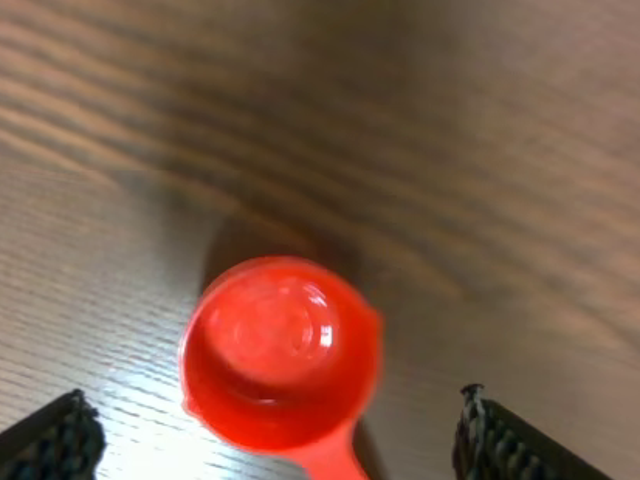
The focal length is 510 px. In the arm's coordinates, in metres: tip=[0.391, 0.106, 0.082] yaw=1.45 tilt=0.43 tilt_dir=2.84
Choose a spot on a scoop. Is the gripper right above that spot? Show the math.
Scoop: at (282, 335)
Where the gripper would land: (258, 336)
Offset right in the picture ~ 0.008 m
Offset up in the picture ~ 0.000 m
Picture right, in the arm's axes = (cos(yaw), sin(yaw)) = (cos(1.45), sin(1.45)) = (0.121, 0.993)
Picture up, in the arm's axes = (-sin(yaw), cos(yaw)) = (-0.993, 0.121)
Move = offset right * picture right + offset up * picture up = 0.008 * (0.121, 0.993) + 0.000 * (-0.993, 0.121) = (0.001, 0.008) m
Goal = tip + move = (0.391, 0.106) + (0.001, 0.008) = (0.392, 0.114) m
Distance to move = sqrt(0.001**2 + 0.008**2) = 0.008 m
Lined up (within 0.02 m)? 0.008 < 0.02, so yes
